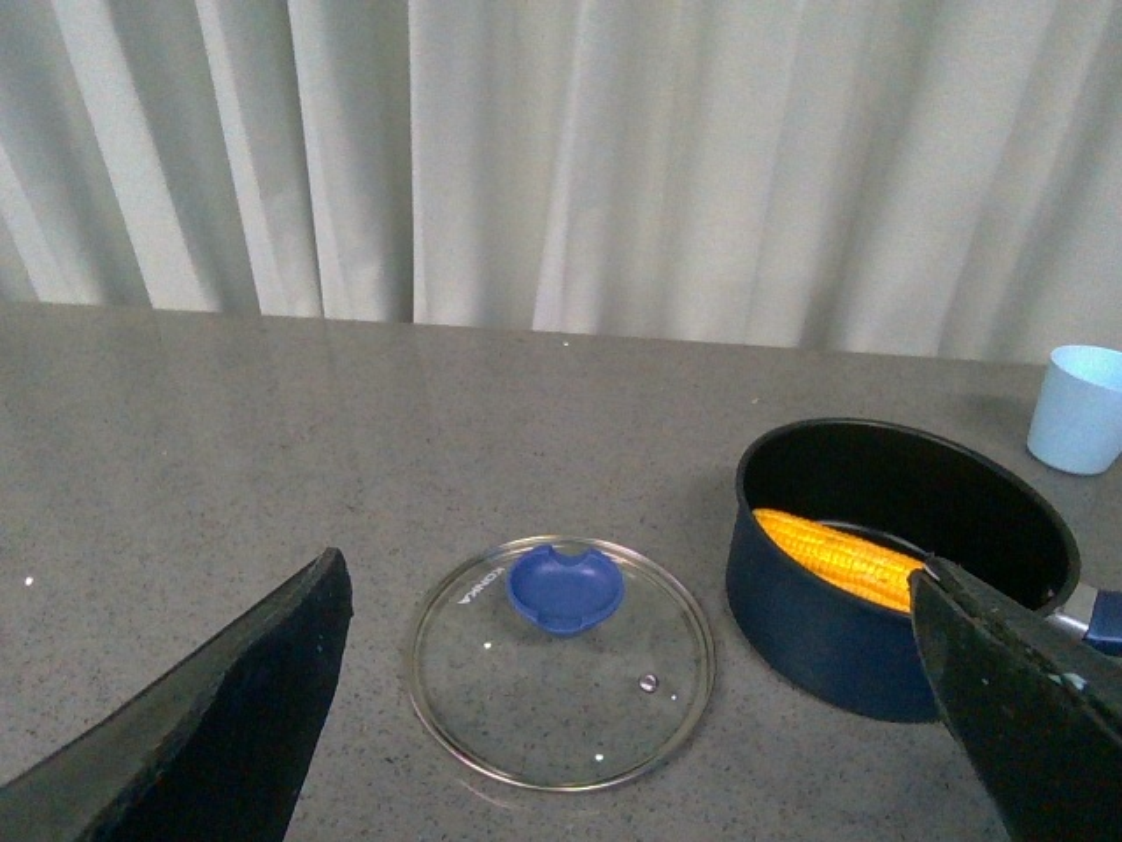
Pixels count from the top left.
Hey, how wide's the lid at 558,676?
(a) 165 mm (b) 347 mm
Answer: a
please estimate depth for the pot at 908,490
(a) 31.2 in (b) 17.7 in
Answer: b
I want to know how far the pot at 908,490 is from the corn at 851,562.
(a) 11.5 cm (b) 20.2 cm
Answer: a
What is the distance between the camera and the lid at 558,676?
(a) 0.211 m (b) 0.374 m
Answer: b
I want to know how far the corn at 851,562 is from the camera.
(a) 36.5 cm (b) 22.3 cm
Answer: a
